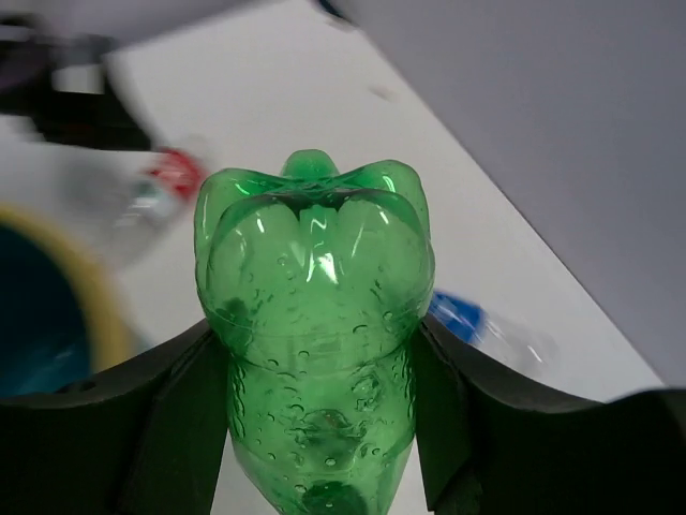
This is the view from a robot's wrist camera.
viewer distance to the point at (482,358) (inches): 4
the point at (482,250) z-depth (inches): 23
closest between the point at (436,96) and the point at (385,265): point at (385,265)
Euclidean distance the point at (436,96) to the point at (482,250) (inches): 10
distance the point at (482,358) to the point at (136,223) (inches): 22
